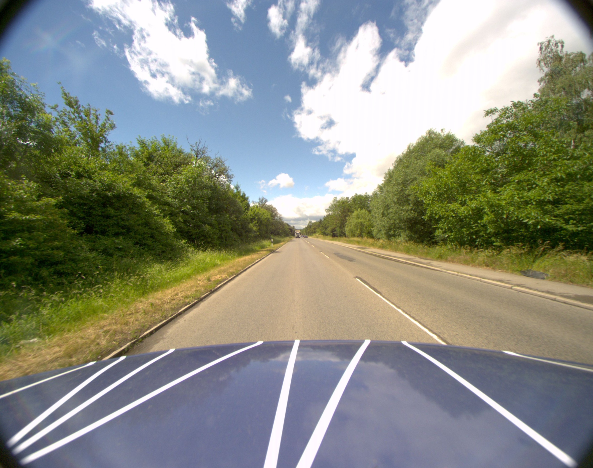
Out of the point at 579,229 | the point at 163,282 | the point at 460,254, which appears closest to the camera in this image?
the point at 163,282

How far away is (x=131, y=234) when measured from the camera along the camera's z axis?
922 centimetres

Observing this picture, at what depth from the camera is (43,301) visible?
4.89 meters

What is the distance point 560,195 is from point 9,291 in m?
17.5

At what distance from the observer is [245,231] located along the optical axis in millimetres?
26633

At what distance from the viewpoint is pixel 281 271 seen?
9568 millimetres

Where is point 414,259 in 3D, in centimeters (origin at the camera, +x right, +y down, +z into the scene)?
(790, 153, 1406)

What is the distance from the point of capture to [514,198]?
893cm

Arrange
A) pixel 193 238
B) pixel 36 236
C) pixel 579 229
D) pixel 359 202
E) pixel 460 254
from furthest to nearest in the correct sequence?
pixel 359 202, pixel 193 238, pixel 460 254, pixel 579 229, pixel 36 236

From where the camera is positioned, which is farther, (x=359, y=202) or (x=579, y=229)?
(x=359, y=202)

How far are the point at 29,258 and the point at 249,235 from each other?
923 inches

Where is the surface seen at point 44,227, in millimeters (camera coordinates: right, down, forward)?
(-6408, -235, 5262)

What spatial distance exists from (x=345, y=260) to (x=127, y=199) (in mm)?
11427

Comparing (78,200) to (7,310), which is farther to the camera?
(78,200)

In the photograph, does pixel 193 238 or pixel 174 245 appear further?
pixel 193 238

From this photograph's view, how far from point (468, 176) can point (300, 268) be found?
1032 centimetres

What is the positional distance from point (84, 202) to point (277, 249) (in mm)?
16875

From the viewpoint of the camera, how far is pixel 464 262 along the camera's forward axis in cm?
1043

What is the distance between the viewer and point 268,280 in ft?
25.6

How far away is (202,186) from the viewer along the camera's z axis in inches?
687

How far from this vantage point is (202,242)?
1519cm

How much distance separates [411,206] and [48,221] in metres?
19.7

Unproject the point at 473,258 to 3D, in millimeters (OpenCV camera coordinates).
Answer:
(8477, 1063, 10068)
